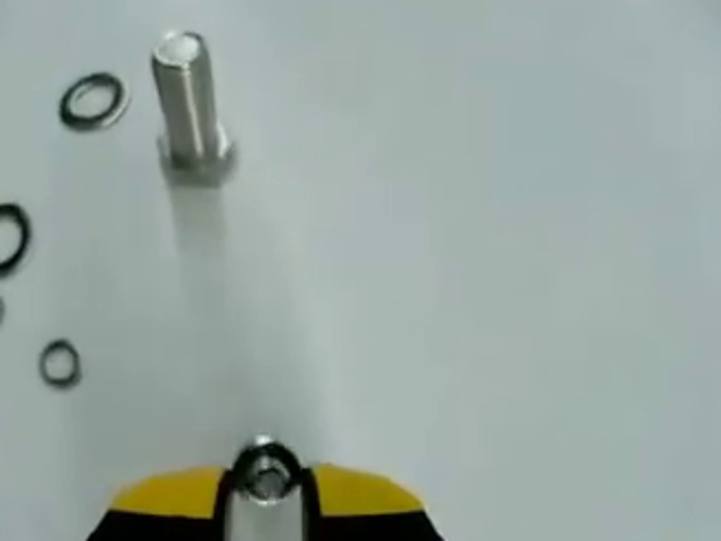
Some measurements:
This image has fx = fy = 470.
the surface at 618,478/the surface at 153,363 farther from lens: surface at 618,478
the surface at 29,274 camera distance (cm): 15.5
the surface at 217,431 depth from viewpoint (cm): 15.4
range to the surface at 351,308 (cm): 18.1
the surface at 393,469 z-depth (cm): 16.3
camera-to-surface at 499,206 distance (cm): 21.3
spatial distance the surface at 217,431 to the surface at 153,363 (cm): 3.5
